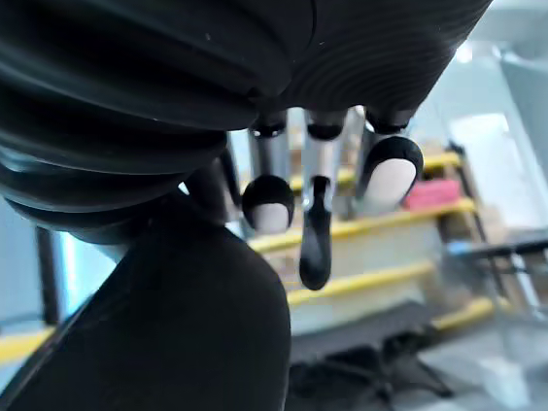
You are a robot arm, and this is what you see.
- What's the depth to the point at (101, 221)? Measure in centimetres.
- Seen from the camera, the point at (101, 221) lies at a depth of 9 cm.
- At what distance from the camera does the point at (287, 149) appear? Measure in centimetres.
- The camera's distance to the point at (287, 149) comes out to 13 cm.
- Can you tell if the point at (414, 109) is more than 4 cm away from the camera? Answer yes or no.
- yes
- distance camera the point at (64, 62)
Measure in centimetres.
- The depth of the point at (64, 62) is 4 cm.
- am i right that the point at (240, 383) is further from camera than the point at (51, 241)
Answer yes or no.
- no
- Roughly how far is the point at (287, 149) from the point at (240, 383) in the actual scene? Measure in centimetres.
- From the point at (287, 149) to the point at (240, 383) it is 9 cm.
